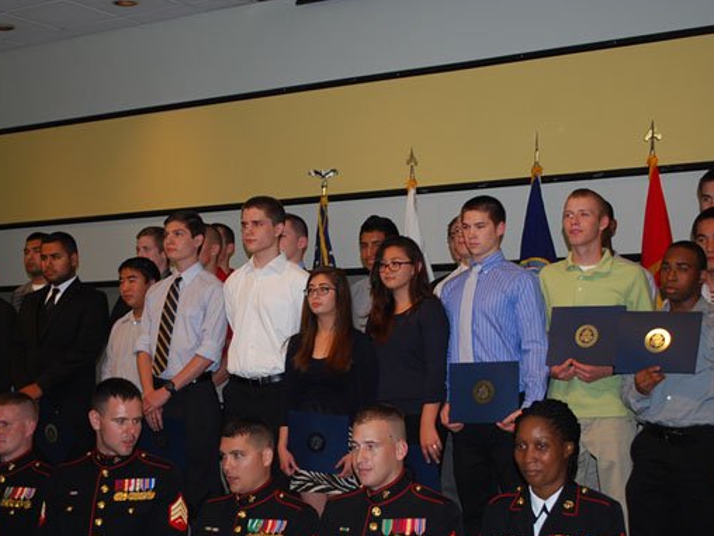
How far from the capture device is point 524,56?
6.59 m

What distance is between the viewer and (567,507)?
12.3 feet

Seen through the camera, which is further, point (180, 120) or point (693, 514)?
point (180, 120)

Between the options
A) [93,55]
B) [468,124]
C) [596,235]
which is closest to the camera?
[596,235]

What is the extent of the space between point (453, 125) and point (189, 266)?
2104 mm

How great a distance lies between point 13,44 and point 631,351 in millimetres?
6018

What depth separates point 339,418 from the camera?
4537 mm

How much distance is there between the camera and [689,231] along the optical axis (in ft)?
19.9

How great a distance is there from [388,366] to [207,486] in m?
1.20

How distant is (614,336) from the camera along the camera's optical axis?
4.42 metres

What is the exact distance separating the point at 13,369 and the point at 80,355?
523mm

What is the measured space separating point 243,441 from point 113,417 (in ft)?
1.87

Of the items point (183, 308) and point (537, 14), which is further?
point (537, 14)

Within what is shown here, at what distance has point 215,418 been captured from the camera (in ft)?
17.5

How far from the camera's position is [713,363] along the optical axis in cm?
444

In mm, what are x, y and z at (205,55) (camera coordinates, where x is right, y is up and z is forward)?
(-1070, 1502, 7848)

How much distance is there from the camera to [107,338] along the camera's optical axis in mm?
6035

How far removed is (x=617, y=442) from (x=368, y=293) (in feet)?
5.54

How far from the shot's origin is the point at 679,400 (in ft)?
14.5

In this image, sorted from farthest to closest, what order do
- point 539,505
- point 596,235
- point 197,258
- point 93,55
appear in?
1. point 93,55
2. point 197,258
3. point 596,235
4. point 539,505

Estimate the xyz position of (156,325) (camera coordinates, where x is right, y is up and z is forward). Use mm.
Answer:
(-1005, -289, 5540)

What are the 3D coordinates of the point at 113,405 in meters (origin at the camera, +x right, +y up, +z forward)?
(-0.96, -0.54, 4.35)

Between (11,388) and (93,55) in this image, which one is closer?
(11,388)
